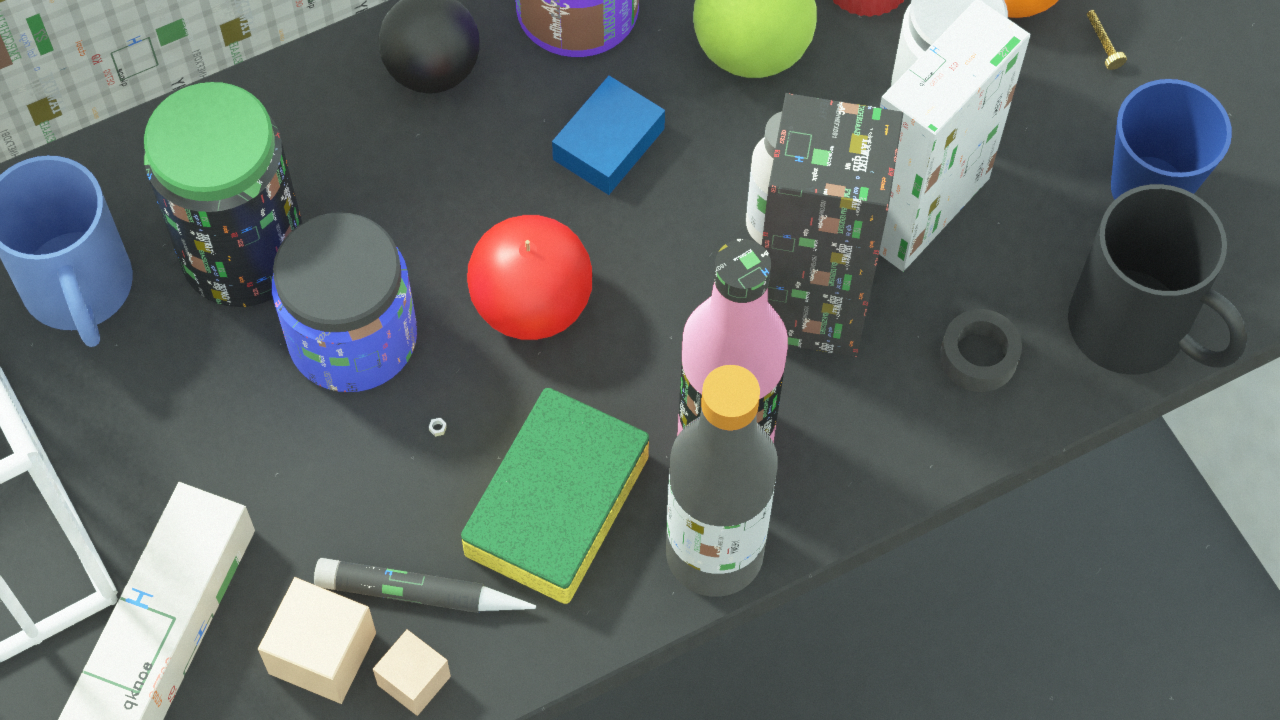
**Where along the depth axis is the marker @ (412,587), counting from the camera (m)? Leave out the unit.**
1.38

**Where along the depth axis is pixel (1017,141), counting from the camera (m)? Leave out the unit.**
1.54

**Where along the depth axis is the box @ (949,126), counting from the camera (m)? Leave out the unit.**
1.35

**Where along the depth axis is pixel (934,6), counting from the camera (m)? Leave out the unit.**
1.47

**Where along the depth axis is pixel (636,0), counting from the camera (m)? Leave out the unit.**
1.55

